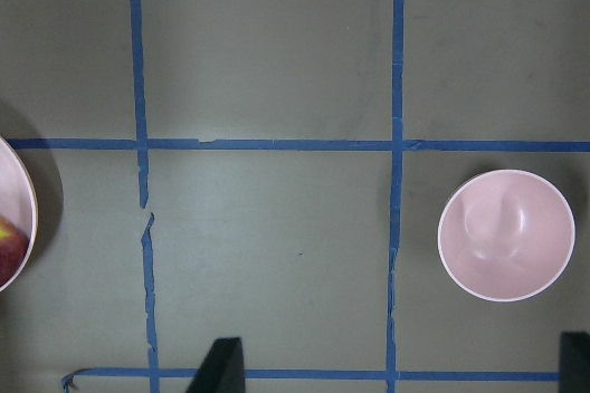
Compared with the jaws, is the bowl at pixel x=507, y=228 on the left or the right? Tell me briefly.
Should be right.
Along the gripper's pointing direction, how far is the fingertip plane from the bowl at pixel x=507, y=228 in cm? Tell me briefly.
About 34.3 centimeters along the axis.
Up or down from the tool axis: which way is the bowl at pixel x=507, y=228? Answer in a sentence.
Shift down.
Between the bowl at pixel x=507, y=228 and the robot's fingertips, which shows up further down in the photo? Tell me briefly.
In the photo, the robot's fingertips appear further down.
